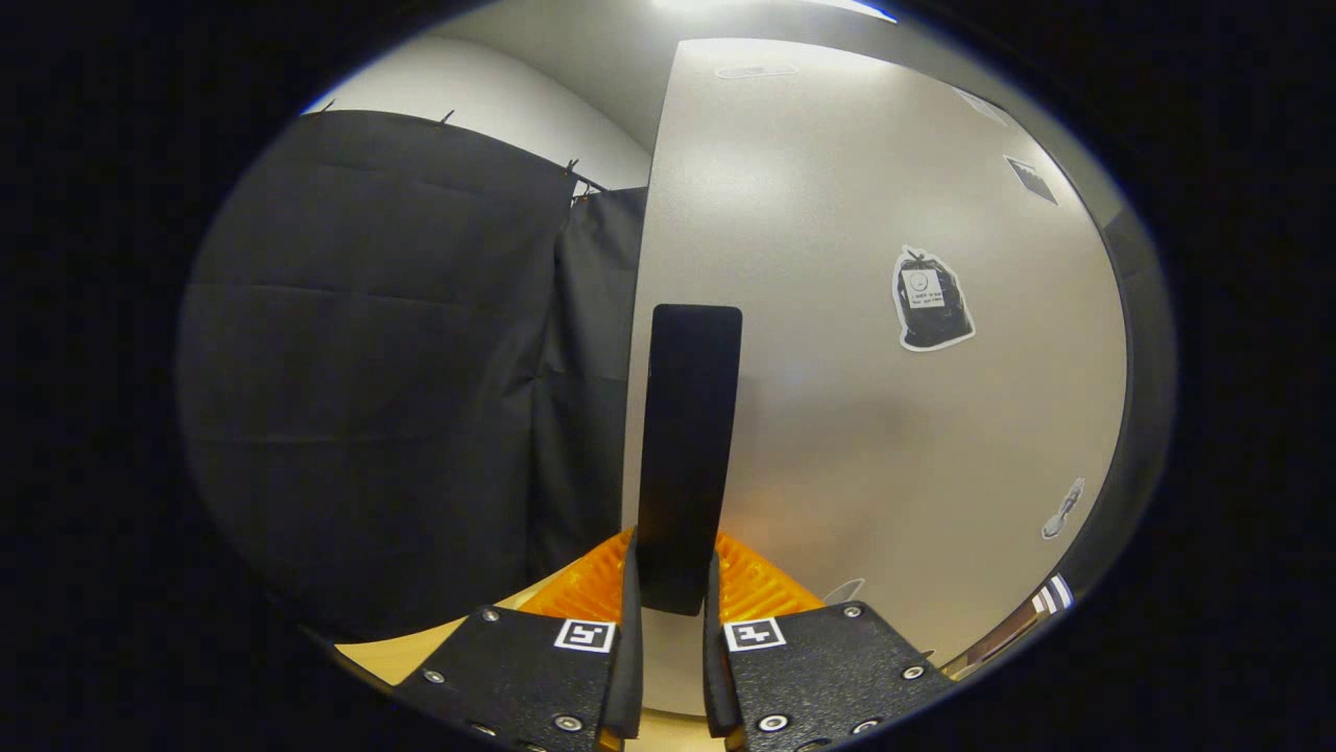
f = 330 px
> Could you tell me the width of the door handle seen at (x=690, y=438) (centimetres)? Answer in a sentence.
From the image, the width of the door handle seen at (x=690, y=438) is estimated at 3.1 centimetres.
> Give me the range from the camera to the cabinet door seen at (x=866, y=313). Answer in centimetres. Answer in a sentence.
The camera is separated from the cabinet door seen at (x=866, y=313) by 13.3 centimetres.
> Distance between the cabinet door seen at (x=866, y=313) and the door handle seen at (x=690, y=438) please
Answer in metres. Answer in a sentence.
From the cabinet door seen at (x=866, y=313) to the door handle seen at (x=690, y=438) it is 0.104 metres.
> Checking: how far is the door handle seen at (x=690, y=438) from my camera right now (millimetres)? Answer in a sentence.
The distance between the lens and the door handle seen at (x=690, y=438) is 116 millimetres.
